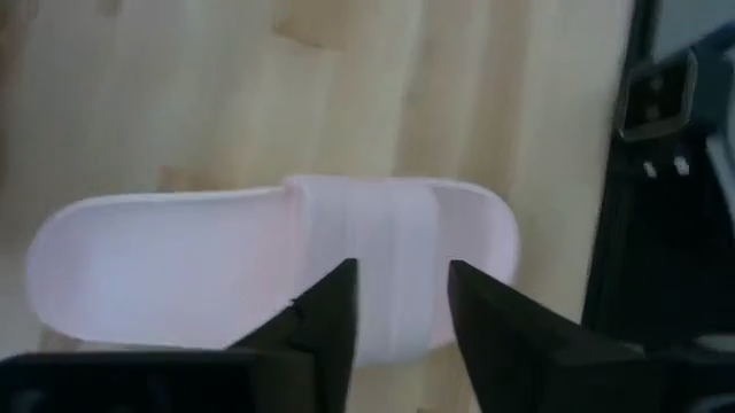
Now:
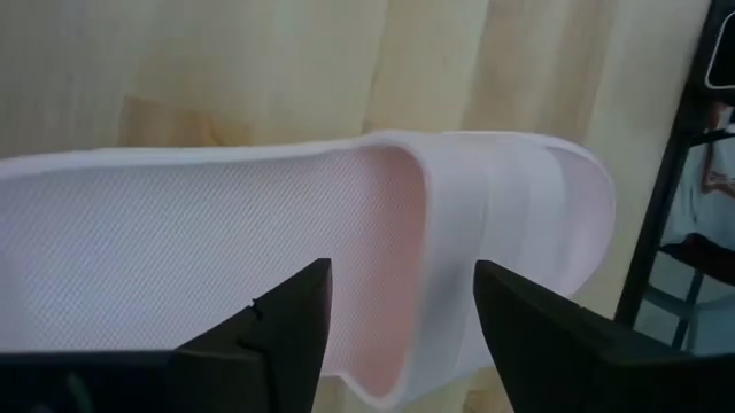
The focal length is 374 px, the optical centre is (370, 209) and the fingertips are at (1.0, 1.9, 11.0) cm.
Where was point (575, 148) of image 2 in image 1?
[470, 186]
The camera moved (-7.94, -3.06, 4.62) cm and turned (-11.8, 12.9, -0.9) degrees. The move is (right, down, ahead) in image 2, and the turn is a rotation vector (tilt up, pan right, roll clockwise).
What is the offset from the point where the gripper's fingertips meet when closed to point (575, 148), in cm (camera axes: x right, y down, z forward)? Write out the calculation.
Match in image 1: (470, 186)
Lens distortion: small
Without the rotation = (470, 186) rotated by (11.8, -12.9, 0.9) degrees = (386, 109)
Shift in x = 386 - 575 = -189 px
Pixels from centre = 386 - 370 = 16 px
Depth = (focal length × move right - pixels from centre × move ahead) / shift = (374 × (-7.94) - 16 × 4.62) / (-189) = (-2969.56 - 73.92) / (-189) = -3043.48 / (-189) = 16.1 cm
Right of the camera = (x - centre x) × depth / focal length = (575 - 370) × 16.1 / 374 = 8.8 cm
Down from the camera = (y - centre y) × depth / focal length = (148 - 209) × 16.1 / 374 = -2.6 cm
From the fingertips = (right, down, depth) - fingertips = (8.8, -2.6, 16.1) - (1.0, 1.9, 11.0) = (7.8, -4.5, 5.1) cm
Between the fingers? no
